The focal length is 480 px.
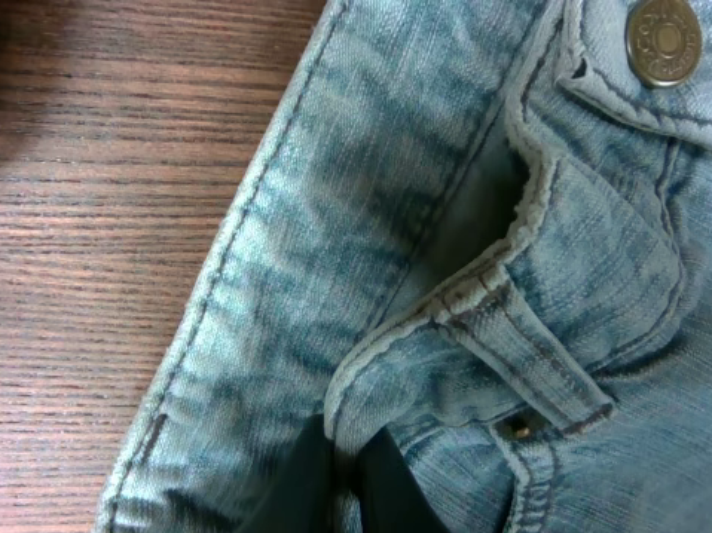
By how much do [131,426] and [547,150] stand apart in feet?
0.352

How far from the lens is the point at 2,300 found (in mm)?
91

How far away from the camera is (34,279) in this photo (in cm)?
9.1

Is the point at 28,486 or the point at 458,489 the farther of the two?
the point at 458,489

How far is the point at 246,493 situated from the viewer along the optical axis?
0.109 metres

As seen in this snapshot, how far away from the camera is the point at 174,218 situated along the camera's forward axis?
0.309 feet

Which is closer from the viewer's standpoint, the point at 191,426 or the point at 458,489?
the point at 191,426

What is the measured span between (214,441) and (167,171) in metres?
0.058

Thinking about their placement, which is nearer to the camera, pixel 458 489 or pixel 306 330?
pixel 306 330

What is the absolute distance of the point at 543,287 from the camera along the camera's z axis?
4.51 inches

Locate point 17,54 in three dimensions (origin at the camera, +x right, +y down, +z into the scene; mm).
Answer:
(-58, -36, 80)

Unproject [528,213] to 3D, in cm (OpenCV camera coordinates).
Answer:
(3.8, -1.2, 10.7)

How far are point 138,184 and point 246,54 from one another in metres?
0.032

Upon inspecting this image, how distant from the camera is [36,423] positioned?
0.099 m

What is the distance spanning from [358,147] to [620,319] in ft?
0.260

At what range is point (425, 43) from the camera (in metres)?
0.093

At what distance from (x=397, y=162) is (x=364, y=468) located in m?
0.058

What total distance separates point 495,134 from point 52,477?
0.395 ft

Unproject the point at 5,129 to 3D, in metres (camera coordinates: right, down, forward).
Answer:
(-0.062, -0.024, 0.083)

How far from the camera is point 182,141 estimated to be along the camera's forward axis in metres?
0.091

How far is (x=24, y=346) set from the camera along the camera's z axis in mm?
94
